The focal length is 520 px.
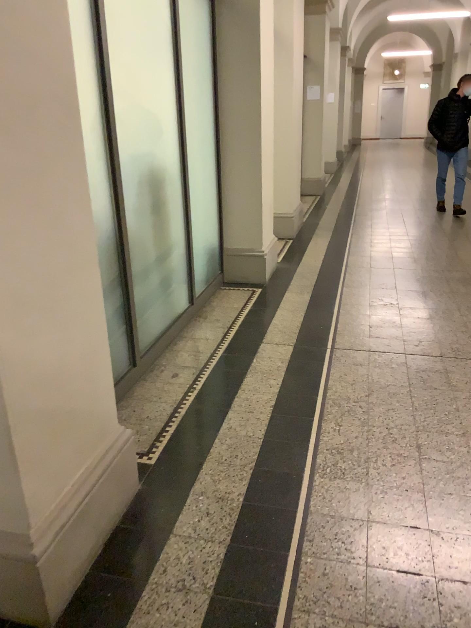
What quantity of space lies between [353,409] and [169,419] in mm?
872

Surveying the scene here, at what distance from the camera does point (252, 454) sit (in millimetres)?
2182

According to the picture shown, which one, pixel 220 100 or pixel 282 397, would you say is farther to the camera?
pixel 220 100

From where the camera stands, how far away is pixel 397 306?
3791 mm

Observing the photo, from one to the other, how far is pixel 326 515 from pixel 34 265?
1.28 meters

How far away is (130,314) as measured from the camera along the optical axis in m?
2.68

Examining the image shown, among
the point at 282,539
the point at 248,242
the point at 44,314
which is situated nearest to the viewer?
the point at 44,314

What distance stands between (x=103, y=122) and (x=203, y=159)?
74.1 inches

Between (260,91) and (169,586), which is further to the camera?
(260,91)

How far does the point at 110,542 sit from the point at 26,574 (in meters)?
0.36

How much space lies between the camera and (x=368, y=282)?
14.4 feet

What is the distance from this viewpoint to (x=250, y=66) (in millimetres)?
3898

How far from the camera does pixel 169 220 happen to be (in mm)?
3193

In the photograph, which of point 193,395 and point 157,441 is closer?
point 157,441

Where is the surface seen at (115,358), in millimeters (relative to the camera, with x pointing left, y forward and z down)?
(603, 2643, 258)

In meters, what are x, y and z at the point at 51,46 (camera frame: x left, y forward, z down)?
(0.47, 1.35, -0.67)

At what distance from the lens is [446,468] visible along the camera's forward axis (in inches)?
80.2

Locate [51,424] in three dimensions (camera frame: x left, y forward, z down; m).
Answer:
(0.51, 1.46, 0.33)

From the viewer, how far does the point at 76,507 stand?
5.11ft

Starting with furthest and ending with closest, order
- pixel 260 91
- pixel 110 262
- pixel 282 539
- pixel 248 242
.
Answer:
1. pixel 248 242
2. pixel 260 91
3. pixel 110 262
4. pixel 282 539

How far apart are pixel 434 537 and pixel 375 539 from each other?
195 millimetres

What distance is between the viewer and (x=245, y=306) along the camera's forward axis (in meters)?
3.91

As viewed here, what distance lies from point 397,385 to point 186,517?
1.37 meters
